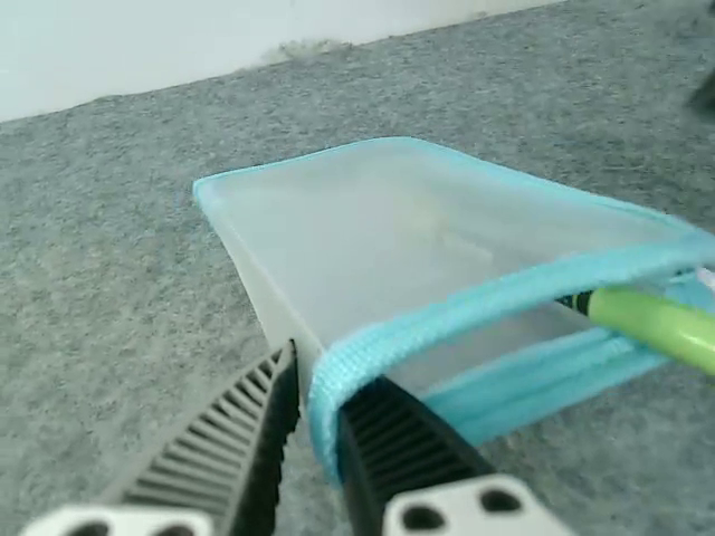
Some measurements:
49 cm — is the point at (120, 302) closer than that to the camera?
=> Yes
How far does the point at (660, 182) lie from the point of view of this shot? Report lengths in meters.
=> 0.242
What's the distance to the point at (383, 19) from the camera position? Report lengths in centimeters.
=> 39.3
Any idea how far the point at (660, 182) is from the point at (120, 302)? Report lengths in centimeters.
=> 26.5
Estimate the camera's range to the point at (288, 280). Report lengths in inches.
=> 8.1
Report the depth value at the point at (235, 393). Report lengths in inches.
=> 4.1
